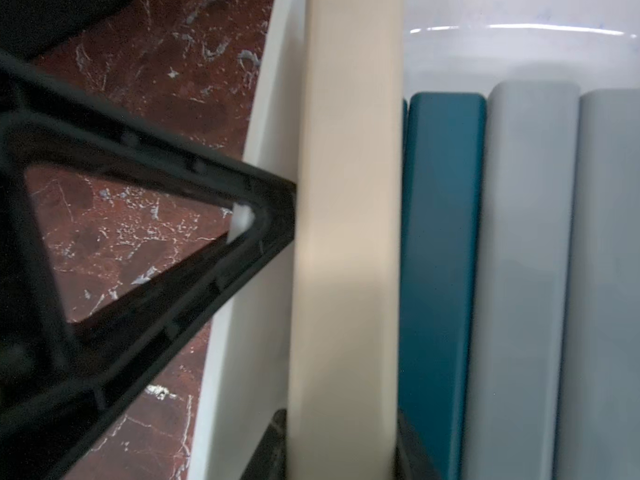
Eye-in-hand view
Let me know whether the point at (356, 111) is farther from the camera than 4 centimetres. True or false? true
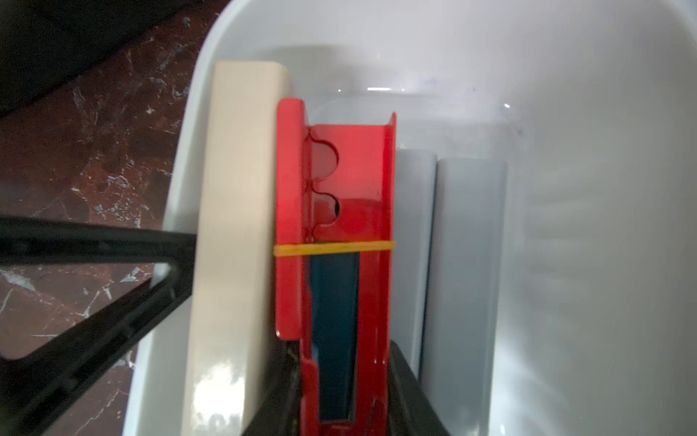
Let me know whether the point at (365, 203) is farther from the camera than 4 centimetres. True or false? true
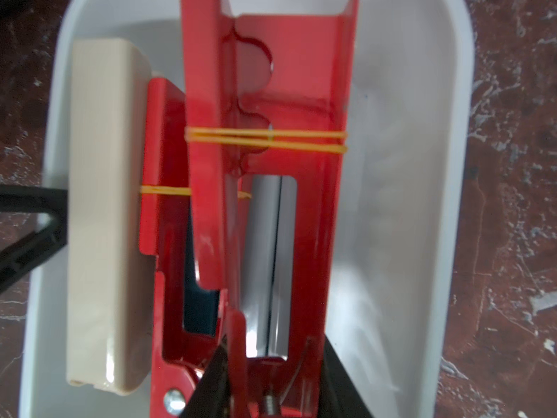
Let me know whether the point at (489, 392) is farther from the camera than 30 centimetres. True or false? false
